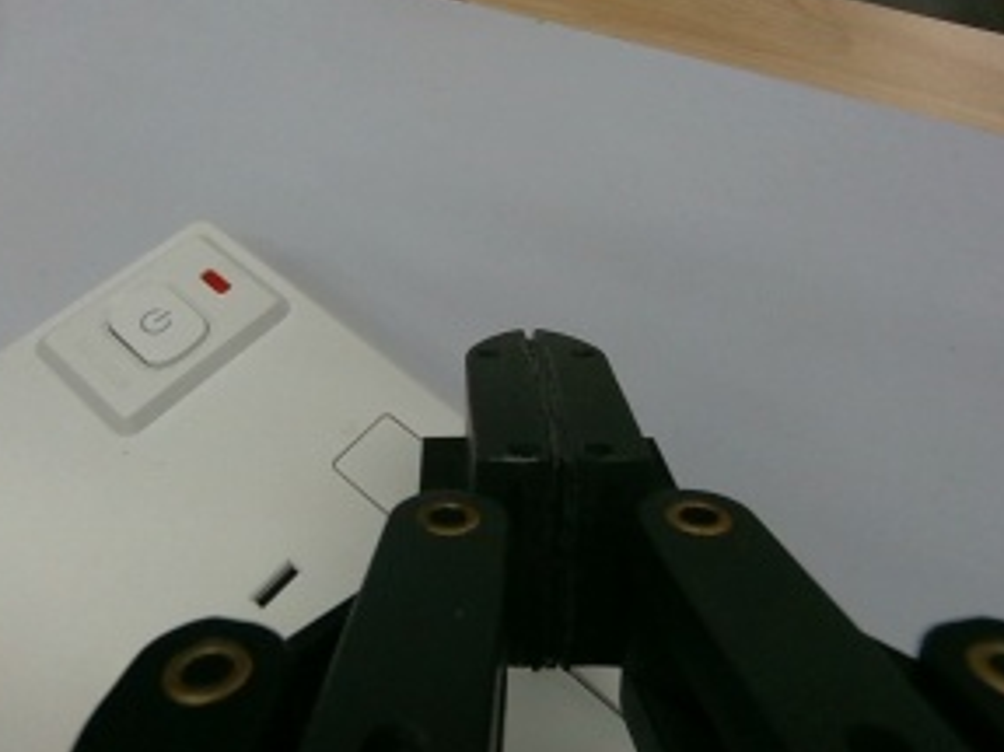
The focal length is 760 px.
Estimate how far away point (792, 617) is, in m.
0.058
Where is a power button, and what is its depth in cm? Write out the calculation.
Pixel: (159, 327)
Opposite edges: (131, 346), (178, 299)
Size in the image = sqrt((178 - 131)**2 + (346 - 299)**2) = 66 px
Actual size ~ 1.2 cm
Distance = focal length * actual size / size in the image = 760 * 1.2 / 66 = 13.8 cm
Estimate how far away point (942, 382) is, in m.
0.172
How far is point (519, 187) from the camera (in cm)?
20.1
